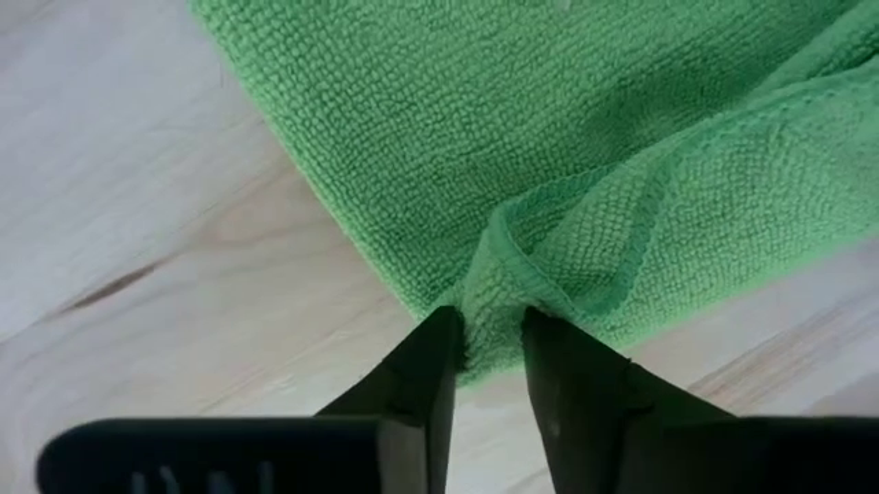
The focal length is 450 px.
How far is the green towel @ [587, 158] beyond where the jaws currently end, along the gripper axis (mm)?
20 millimeters
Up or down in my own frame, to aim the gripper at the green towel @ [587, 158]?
up
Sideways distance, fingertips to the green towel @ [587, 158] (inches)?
right 1.1 inches
